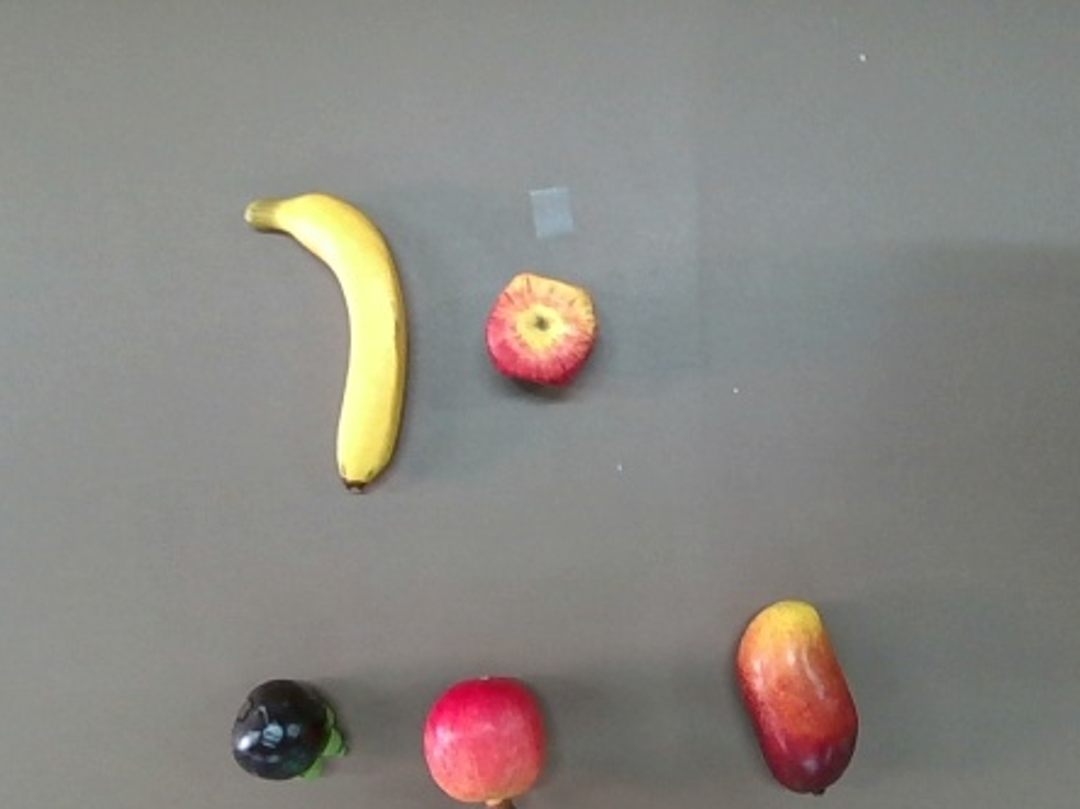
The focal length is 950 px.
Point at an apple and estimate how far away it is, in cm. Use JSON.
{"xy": [540, 320], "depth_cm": 54.5}
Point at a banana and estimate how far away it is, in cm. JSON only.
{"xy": [323, 222], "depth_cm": 57.6}
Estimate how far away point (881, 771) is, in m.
0.623
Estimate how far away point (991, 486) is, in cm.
60.3
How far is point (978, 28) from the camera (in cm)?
57.8
